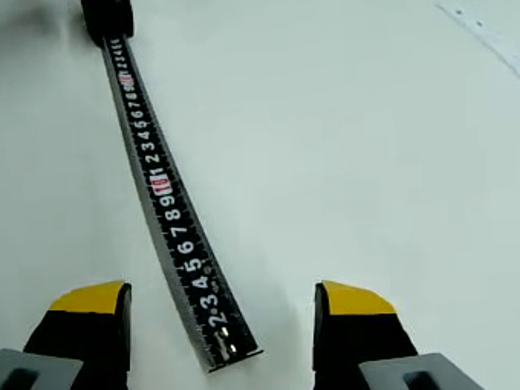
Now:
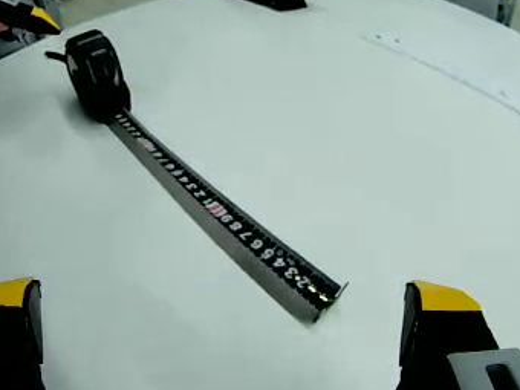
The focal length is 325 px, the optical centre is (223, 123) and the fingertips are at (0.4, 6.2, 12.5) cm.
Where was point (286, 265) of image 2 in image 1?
[208, 289]
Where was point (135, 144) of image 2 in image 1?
[115, 79]
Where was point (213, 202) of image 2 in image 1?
[162, 174]
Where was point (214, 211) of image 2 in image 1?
[157, 188]
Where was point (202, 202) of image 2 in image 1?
[149, 172]
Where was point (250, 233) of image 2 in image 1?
[184, 229]
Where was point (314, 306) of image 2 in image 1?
[214, 357]
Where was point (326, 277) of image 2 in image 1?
[247, 327]
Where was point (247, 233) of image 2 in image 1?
[181, 228]
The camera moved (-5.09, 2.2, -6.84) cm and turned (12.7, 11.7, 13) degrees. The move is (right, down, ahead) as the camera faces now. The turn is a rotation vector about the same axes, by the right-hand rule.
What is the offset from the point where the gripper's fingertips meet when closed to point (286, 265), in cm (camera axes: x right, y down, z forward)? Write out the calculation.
Match in image 1: (208, 289)
Lens distortion: large, but it mostly cancels out here
Corrected for the turn = (208, 289) rotated by (-12.7, -11.7, -13) degrees = (187, 405)
Parallax in y = 405 - 265 = 140 px
Pixels from centre = 405 - 123 = 282 px
Depth = (focal length · move down - pixels from centre · move ahead) / parallax = (325 · 2.2 - 282 · (-6.84)) / 140 = (715 - (-1928.88)) / 140 = 2643.88 / 140 = 18.9 cm
Right of the camera ≈ 4.0 cm
Down from the camera ≈ 8.9 cm
Offset = (right, down, depth) - fingertips = (4.0, 8.9, 18.9) - (0.4, 6.2, 12.5) = (3.6, 2.7, 6.4) cm
Would closing now pinch that exact spot? no
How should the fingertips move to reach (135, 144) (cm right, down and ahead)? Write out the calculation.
Match in image 1: (115, 79)
Lens distortion: small
Corrected for the turn = (115, 79) rotated by (-12.7, -11.7, -13) degrees = (35, 186)
Parallax in x = 35 - 135 = -100 px
Pixels from centre = 35 - 223 = -188 px
Depth = (focal length · move right - pixels from centre · move ahead) / parallax = (325 · (-5.09) - (-188) · (-6.84)) / (-100) = (-1654.25 - 1285.92) / (-100) = -2940.17 / (-100) = 29.4 cm
Right of the camera ≈ -8.2 cm
Down from the camera ≈ 1.9 cm
Offset = (right, down, depth) - fingertips = (-8.2, 1.9, 29.4) - (0.4, 6.2, 12.5) = (-8.6, -4.3, 16.9) cm
Would closing now pinch that exact spot? no
